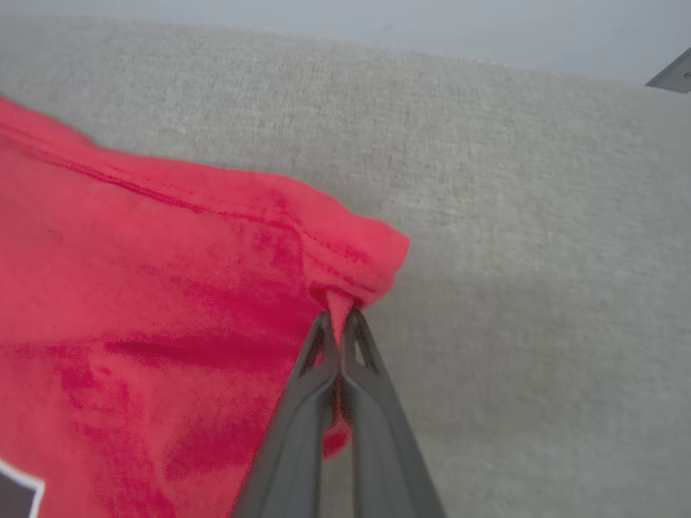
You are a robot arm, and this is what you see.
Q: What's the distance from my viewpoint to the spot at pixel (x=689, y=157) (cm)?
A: 18.6
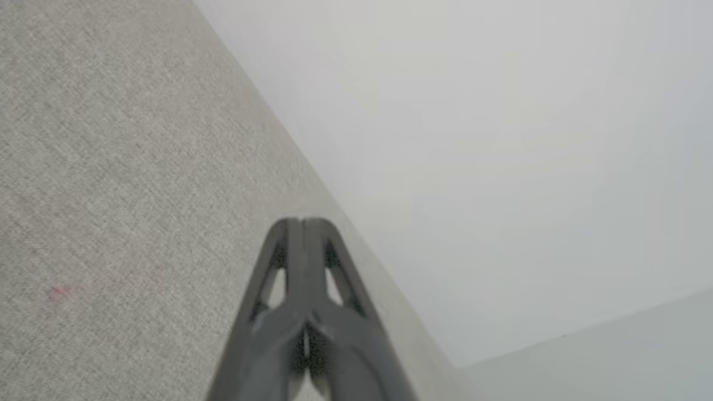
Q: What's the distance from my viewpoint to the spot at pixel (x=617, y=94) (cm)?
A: 63.3
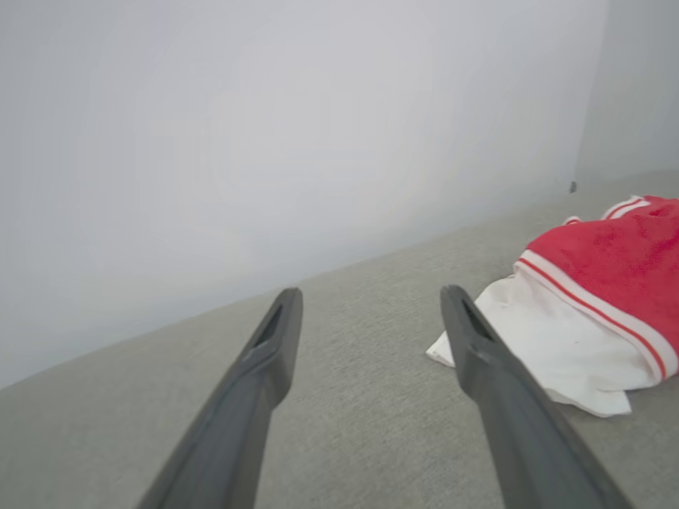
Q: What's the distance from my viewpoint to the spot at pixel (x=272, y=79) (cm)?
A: 41.5
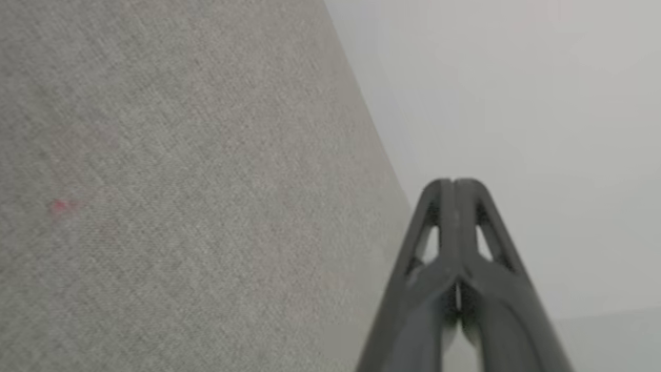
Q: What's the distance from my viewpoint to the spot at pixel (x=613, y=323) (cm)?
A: 79.5
